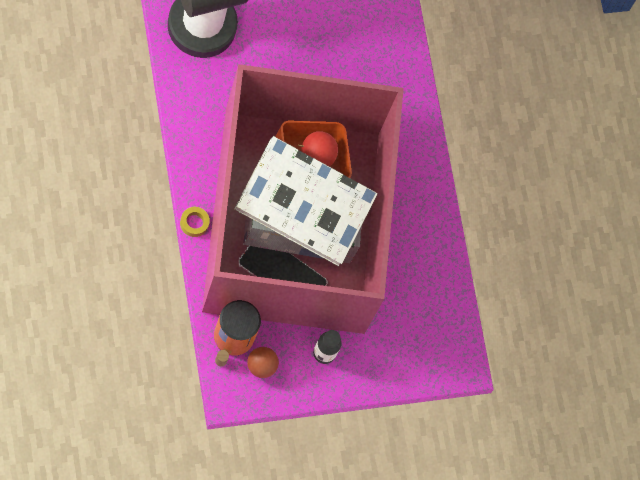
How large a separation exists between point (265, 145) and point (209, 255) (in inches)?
9.92

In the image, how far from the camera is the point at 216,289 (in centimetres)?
423.7

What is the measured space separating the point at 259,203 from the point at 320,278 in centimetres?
23.6

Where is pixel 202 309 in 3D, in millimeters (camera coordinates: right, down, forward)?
(-213, 126, 4366)

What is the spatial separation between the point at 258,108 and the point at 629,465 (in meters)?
1.30

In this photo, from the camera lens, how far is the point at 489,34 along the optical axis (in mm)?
5477

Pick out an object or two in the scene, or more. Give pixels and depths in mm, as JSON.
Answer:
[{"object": "book", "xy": [305, 201], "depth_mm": 4271}]

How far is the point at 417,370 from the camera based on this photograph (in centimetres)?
439.6

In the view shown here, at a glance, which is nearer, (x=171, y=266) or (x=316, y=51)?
(x=316, y=51)

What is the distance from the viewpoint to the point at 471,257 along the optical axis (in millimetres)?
5302

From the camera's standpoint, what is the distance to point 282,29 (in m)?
4.57

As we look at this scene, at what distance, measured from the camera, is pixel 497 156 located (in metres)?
5.39

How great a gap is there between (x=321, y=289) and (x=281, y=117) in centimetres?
44.5

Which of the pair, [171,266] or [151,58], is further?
[171,266]

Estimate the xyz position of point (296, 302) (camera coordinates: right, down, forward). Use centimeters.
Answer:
(-4.2, 11.1, 426.4)

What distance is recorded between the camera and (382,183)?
4.37 metres

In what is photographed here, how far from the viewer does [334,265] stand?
14.547ft
